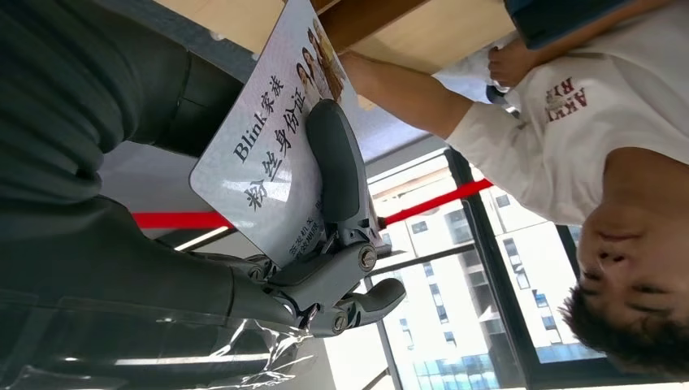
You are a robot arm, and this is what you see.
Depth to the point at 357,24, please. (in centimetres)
26 cm
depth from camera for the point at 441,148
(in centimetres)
322 cm
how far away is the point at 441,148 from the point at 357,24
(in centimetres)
311 cm
